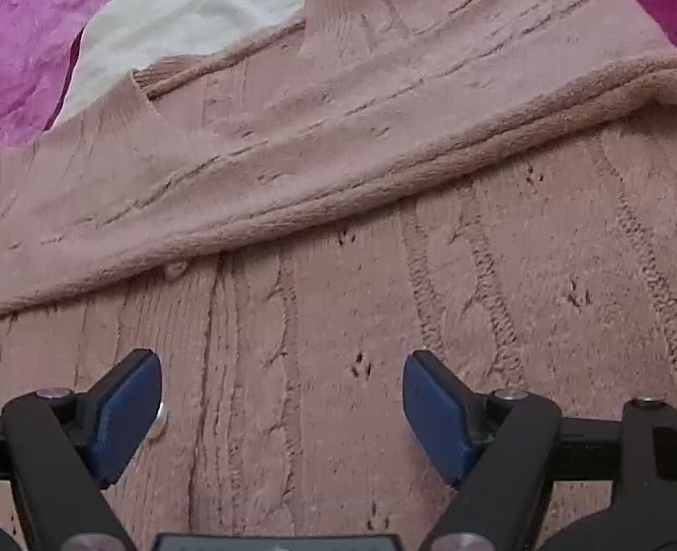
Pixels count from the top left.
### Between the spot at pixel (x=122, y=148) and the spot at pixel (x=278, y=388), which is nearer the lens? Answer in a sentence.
In this photo, of the spot at pixel (x=278, y=388) and the spot at pixel (x=122, y=148), the one closer to the camera is the spot at pixel (x=278, y=388).

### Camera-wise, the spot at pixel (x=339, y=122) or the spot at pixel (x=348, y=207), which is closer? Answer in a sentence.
Depth-wise, of the spot at pixel (x=339, y=122) and the spot at pixel (x=348, y=207), the nearer is the spot at pixel (x=348, y=207).

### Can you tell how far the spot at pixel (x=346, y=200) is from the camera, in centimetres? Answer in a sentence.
The photo places the spot at pixel (x=346, y=200) at a depth of 22.7 centimetres.

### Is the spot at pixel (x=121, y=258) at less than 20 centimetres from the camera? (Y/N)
N

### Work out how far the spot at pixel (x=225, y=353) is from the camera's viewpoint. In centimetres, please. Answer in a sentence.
The depth at the spot at pixel (x=225, y=353) is 21.9 centimetres.

